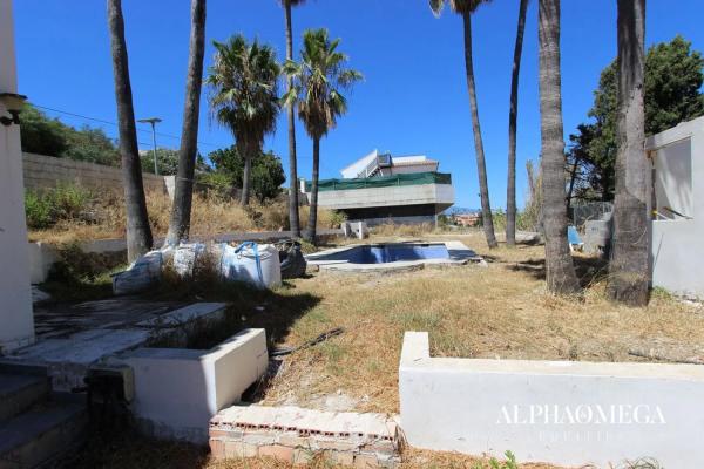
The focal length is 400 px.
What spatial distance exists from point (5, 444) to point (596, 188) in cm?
2753

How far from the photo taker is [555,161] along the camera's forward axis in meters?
5.16

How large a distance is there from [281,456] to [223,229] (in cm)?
1101

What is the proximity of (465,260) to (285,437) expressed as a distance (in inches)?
297

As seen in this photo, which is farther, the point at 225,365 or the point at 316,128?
the point at 316,128

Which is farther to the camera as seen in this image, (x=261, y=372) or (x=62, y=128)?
(x=62, y=128)

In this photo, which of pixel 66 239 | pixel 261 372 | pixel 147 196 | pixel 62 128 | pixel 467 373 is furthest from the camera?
pixel 62 128

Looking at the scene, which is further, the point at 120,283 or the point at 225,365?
the point at 120,283

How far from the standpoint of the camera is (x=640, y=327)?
160 inches

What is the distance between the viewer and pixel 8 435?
227 cm

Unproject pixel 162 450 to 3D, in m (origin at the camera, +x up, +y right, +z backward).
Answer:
(-1.37, -1.20, -2.55)

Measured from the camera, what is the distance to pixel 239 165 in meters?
23.4

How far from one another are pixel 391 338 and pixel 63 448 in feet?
8.57

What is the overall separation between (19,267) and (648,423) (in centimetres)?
436

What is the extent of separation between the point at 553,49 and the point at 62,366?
241 inches

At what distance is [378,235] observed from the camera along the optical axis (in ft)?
78.1

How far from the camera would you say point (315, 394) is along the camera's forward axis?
308 cm

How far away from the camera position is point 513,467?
2.15 metres

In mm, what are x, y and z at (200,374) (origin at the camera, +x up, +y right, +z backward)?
(-914, -990, -2623)

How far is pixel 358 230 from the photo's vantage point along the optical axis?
22047mm

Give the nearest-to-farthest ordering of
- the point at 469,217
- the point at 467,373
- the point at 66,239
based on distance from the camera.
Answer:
the point at 467,373 → the point at 66,239 → the point at 469,217

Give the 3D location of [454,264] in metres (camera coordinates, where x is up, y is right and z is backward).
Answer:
(-0.67, 2.31, -9.04)

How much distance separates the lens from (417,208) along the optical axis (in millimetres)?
27328
